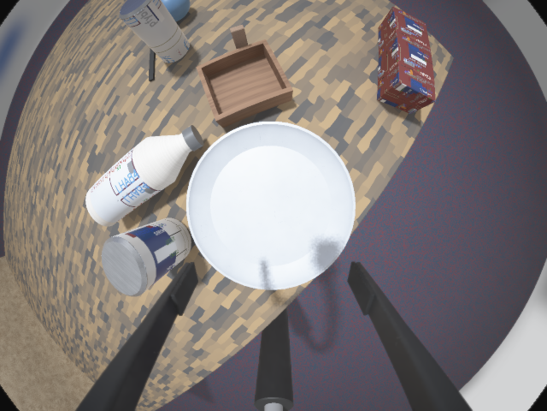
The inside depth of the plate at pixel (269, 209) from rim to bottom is 19 millimeters.
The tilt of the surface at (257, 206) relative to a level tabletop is 0°.
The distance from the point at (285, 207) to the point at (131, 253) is 187 millimeters.
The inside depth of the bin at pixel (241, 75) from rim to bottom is 28 millimeters.
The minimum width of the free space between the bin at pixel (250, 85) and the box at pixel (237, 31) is 6 millimeters.
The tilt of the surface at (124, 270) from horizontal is 0°.
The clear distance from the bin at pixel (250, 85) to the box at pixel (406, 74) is 129 millimeters.
